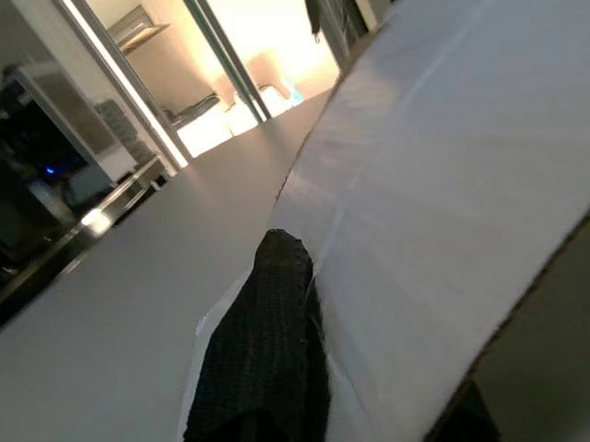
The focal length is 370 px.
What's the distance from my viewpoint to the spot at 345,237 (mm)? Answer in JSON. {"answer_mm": 87}
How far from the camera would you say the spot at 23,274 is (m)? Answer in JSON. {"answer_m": 0.827}
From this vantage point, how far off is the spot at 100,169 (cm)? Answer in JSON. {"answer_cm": 112.3}
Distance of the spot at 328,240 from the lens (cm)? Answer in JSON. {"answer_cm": 9.2}
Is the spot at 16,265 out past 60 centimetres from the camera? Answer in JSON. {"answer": true}
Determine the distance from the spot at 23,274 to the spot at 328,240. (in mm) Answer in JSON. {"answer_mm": 961}
